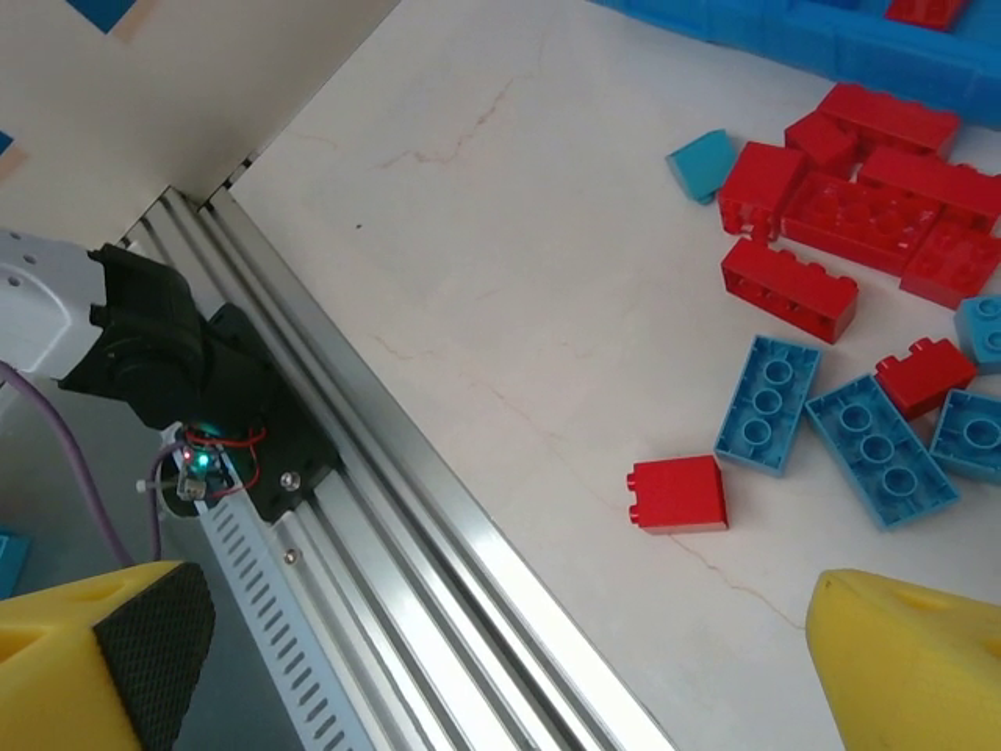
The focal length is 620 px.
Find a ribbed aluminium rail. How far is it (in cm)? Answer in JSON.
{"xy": [391, 532], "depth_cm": 39.1}
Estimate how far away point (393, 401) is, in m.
0.424
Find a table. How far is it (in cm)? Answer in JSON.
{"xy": [470, 266], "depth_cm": 43.3}
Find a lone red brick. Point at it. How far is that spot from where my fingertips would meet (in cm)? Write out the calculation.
Where the fingertips would meet: pixel (506, 595), depth ≈ 9.4 cm
Lone red brick: pixel (678, 493), depth ≈ 29.1 cm
Ahead = object depth − fingertip depth = 29.1 − 9.4 = 19.7 cm
Right of the fingertips ≈ 8.4 cm
Down from the fingertips ≈ 2.2 cm
Total distance = √(ahead² + right² + down²) = √(19.7² + 8.4² + 2.2²) = 21.5 cm
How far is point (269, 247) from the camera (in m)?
0.541
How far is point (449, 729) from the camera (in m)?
0.331
